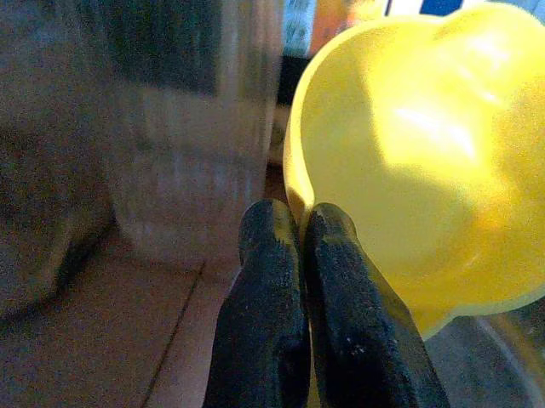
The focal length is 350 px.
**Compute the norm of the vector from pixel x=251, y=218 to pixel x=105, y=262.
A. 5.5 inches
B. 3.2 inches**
A

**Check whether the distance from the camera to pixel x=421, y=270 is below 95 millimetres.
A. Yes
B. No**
B

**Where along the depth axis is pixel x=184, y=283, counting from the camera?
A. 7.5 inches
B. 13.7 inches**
A

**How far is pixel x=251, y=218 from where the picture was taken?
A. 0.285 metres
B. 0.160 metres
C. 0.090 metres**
C

